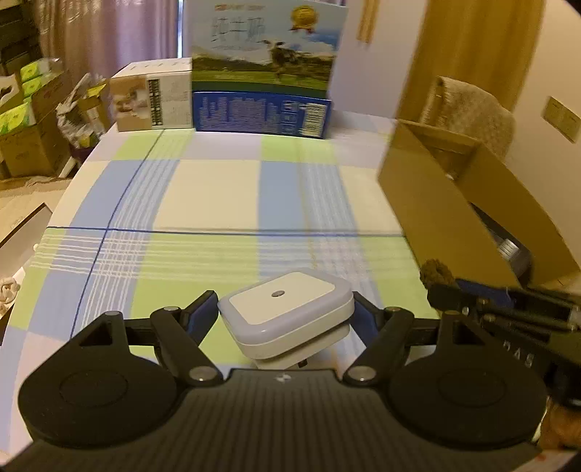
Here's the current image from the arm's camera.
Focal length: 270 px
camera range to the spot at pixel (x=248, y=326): 10.7 centimetres.
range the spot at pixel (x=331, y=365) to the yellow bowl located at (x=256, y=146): Not in frame.
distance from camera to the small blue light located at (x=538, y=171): No small blue light in this image.
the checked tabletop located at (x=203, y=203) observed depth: 38.6 centimetres.
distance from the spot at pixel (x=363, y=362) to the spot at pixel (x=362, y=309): 5.8 centimetres.
